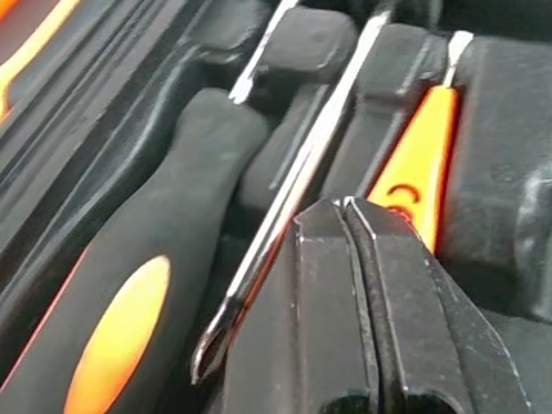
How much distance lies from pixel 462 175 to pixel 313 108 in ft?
0.111

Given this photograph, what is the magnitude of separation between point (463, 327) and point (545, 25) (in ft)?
0.322

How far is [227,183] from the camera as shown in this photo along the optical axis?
4.52 inches

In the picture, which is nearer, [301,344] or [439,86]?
[301,344]

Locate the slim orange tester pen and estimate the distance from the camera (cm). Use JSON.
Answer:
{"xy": [416, 164], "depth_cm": 11.2}

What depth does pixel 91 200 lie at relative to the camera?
0.114 m

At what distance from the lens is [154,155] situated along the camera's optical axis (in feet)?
0.404

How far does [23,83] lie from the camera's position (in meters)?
0.130

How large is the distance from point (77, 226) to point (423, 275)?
0.219ft

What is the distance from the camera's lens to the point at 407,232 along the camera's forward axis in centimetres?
8.6

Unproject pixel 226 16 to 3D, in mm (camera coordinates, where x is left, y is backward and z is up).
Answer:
(12, -139, 44)

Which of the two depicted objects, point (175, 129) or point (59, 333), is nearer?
point (59, 333)

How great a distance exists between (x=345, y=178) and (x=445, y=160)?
0.019 meters

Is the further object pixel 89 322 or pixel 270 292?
pixel 89 322

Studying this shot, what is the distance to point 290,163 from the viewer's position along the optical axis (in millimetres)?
117

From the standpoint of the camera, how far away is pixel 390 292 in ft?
0.222

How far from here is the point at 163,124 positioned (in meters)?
0.125

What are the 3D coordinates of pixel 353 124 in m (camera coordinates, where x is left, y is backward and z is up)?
(-0.015, -0.121, 0.016)
